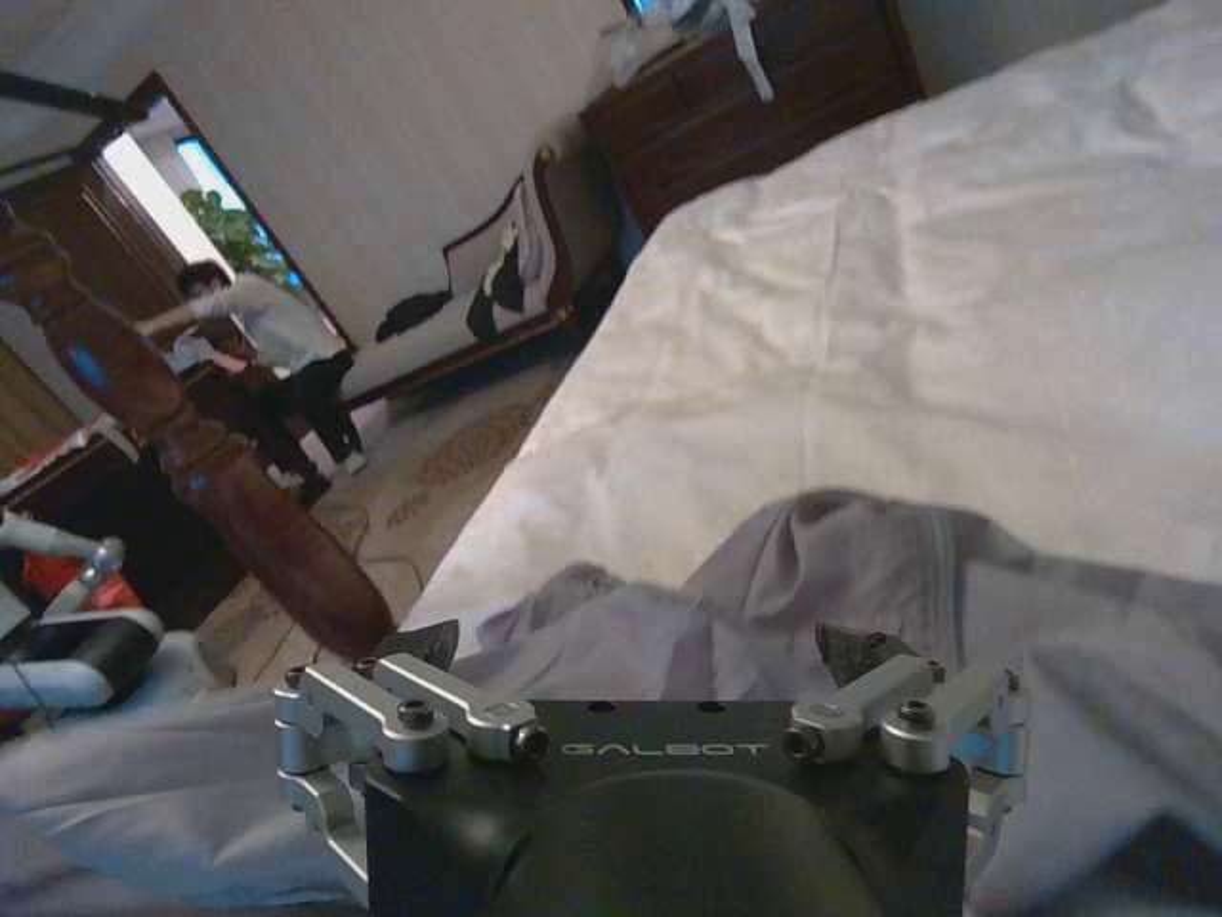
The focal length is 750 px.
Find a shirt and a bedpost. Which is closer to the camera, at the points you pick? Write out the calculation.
Shirt: at (291, 335), depth ≈ 367.5 cm
Bedpost: at (117, 367), depth ≈ 72.8 cm
Compare the depths: 72.8 < 367.5
Answer: bedpost
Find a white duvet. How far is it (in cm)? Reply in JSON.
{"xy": [961, 310], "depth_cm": 67.4}
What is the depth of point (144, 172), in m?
4.519
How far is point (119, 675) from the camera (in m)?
1.979
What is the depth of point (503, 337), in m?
3.284
